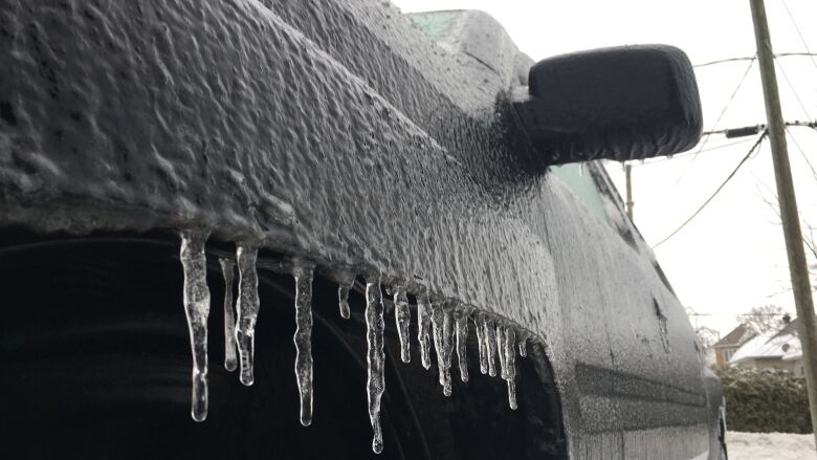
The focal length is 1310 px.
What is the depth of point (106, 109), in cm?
88.7
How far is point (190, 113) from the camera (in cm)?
93.8
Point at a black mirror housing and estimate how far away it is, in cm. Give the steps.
Pixel: (612, 104)
Opposite edges: (515, 110), (698, 97)
Size in the image = √((698 - 515)² + (110 - 97)²) = 183 px
Actual size ≈ 20.8 cm
Depth = focal length × actual size / size in the image = 1310 × 20.8 / 183 = 148.9 cm
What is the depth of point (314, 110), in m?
1.052
